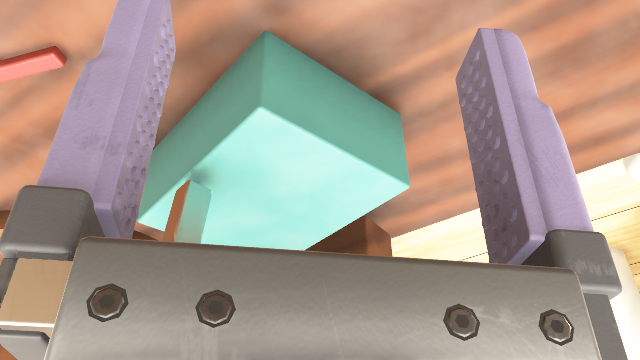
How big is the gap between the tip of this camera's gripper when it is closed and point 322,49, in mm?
189

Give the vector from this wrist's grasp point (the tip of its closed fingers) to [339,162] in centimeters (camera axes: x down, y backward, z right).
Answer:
(2.4, -17.3, 1.0)

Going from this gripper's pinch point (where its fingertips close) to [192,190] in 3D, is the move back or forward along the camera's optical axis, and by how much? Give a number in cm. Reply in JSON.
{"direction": "forward", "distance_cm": 16.5}

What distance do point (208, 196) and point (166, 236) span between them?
3.3 cm

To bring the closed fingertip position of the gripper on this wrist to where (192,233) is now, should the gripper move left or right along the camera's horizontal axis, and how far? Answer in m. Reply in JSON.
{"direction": "left", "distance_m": 0.067}

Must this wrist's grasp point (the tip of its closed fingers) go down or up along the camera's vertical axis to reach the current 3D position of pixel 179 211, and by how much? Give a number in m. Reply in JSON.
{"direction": "down", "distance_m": 0.050}

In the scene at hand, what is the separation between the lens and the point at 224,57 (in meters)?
0.314

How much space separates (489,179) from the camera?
0.110 m

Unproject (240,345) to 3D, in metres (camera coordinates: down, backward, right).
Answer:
(0.020, -0.064, -0.010)

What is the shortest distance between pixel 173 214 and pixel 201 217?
15mm

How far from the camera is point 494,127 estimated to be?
110 mm

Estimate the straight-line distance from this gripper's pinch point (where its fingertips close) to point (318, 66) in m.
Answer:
0.191

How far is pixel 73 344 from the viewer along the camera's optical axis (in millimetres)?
62

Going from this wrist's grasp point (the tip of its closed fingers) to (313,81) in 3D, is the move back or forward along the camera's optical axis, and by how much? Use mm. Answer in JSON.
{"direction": "forward", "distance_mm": 178}

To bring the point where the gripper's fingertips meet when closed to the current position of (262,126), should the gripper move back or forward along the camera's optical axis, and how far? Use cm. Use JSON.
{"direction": "forward", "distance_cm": 14.7}

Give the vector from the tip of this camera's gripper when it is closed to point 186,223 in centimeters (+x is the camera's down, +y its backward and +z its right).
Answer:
(5.6, -15.2, -7.0)

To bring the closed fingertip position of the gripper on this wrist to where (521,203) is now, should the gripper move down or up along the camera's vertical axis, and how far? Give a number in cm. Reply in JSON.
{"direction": "down", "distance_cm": 3.8}

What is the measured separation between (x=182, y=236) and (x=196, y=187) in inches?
1.27

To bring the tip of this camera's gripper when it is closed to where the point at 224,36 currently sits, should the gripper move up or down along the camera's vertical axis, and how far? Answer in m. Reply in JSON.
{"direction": "up", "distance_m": 0.047}

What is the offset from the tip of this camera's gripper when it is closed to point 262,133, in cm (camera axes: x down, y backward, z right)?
(0.9, -15.2, -3.1)
